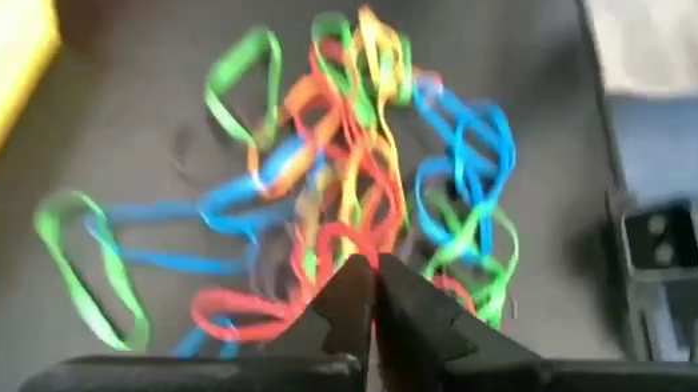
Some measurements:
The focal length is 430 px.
Looking through the camera, pixel (88, 306) is about 19cm away.
Looking through the camera, pixel (414, 115) is about 27cm away.
Looking through the camera, pixel (167, 126) is about 23cm away.
Looking through the camera, pixel (658, 336) is about 28cm away.
Looking through the camera, pixel (323, 16) is about 27cm away.
Looking through the camera, pixel (638, 216) is about 28cm away.
From pixel (559, 164) to pixel (323, 16) it is 18cm.
